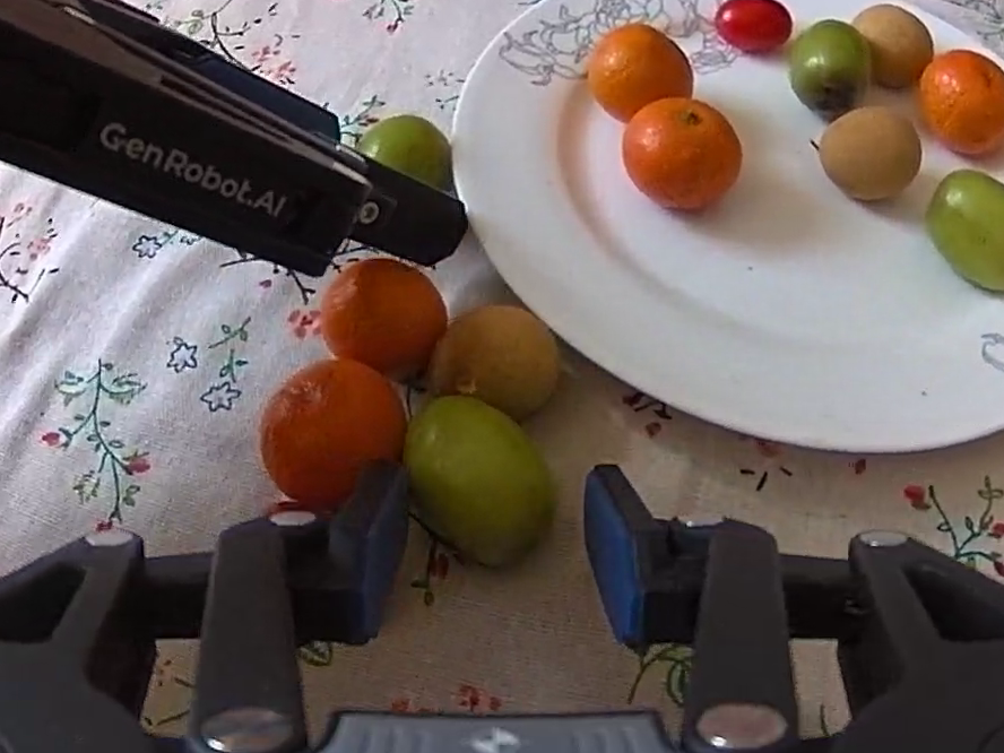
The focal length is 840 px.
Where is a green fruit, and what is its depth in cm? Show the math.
Pixel: (482, 485)
Edges: (413, 417), (538, 541)
Span in pixels = √((538 − 413)² + (541 − 417)²) = 176 px
Actual span ≈ 3.6 cm
Depth = focal length × actual span / span in pixels = 840 × 3.6 / 176 = 17.2 cm
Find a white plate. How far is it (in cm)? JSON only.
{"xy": [796, 312], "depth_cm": 20.2}
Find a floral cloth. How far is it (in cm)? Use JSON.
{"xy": [80, 373], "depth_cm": 21.2}
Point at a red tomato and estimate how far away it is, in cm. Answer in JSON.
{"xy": [752, 22], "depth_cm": 26.2}
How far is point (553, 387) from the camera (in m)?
0.183
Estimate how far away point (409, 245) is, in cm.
19.4
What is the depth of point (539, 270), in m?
0.202
